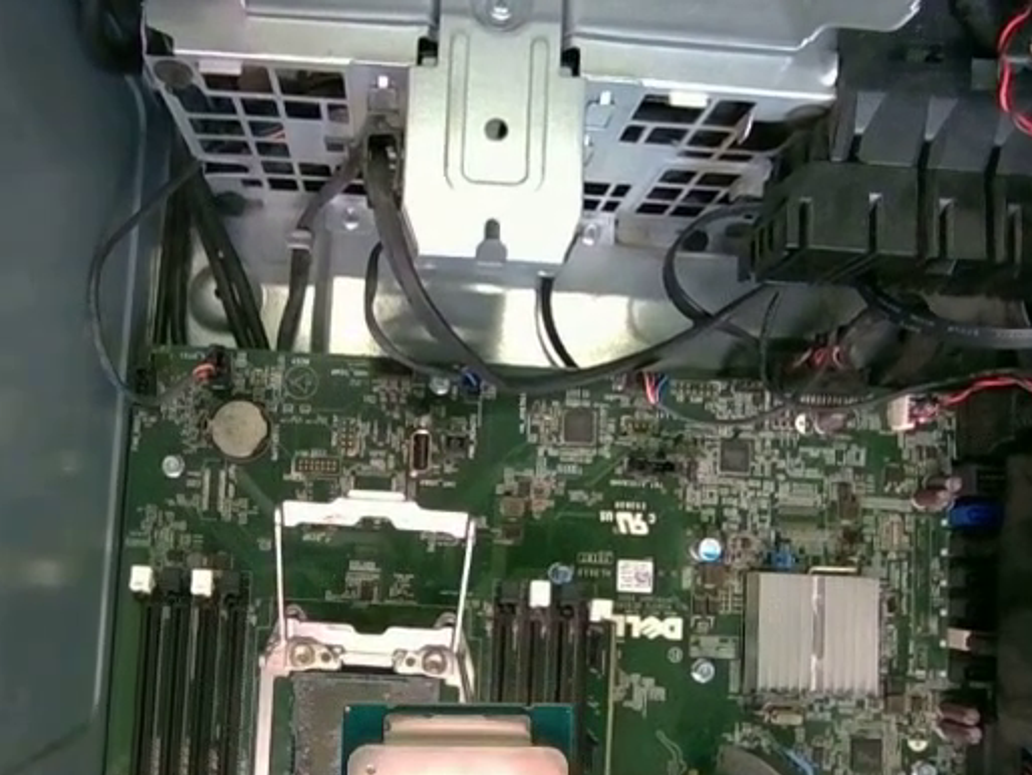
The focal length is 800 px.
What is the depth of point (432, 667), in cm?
27.8
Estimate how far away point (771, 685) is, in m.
0.275
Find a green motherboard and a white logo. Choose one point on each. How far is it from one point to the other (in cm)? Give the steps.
Green motherboard: pixel (643, 547), depth ≈ 28.9 cm
White logo: pixel (643, 627), depth ≈ 28.7 cm
Offset in the image plane ≈ 2.9 cm
Depth offset = 28.9 − 28.7 = 0.2 cm
Total distance = √(offset in the image plane² + depth offset²) = √(2.9² + 0.2²) = 2.9 cm
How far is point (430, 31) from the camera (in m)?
0.217
